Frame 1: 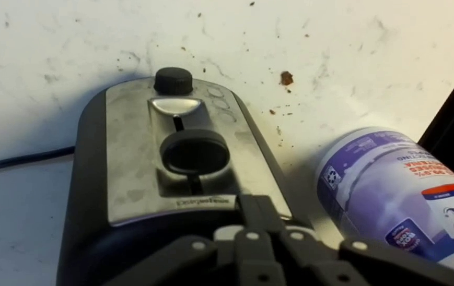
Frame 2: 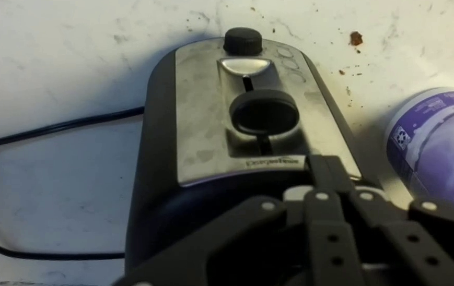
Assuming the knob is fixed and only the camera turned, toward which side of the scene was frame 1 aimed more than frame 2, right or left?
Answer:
right
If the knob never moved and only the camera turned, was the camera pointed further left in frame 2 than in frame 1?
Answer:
yes
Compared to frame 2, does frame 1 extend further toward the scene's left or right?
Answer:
right
